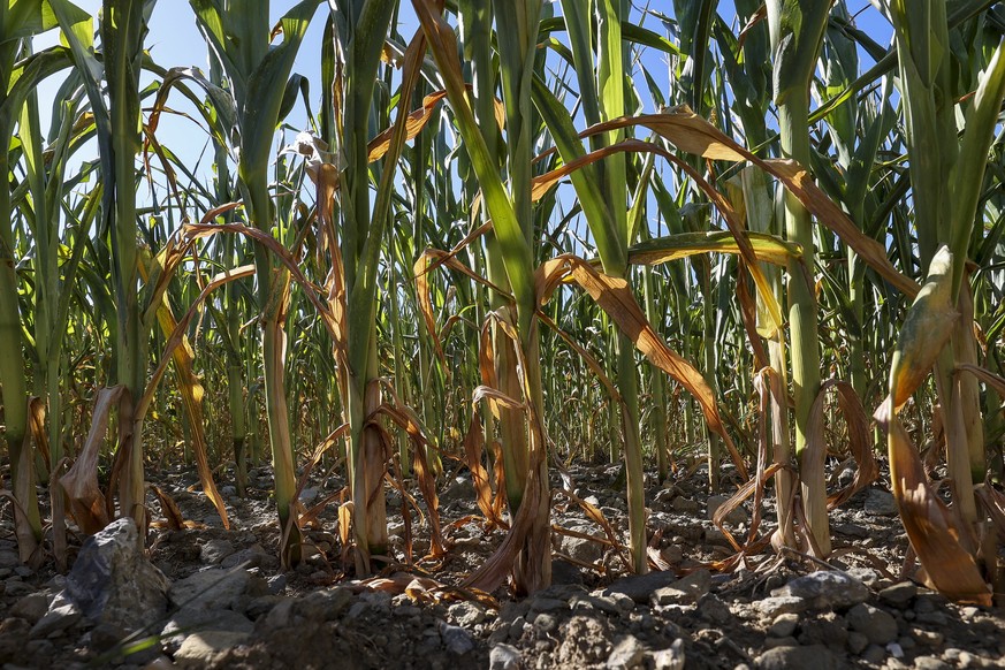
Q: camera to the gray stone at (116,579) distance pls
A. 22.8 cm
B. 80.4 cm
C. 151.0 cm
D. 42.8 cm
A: B.
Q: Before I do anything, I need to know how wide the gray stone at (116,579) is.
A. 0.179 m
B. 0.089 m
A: B.
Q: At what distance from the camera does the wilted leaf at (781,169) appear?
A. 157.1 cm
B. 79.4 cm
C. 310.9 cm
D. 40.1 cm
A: B.
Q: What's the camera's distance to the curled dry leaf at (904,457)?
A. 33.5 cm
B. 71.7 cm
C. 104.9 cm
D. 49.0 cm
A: B.
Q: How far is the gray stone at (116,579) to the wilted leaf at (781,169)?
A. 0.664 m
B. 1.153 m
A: A.
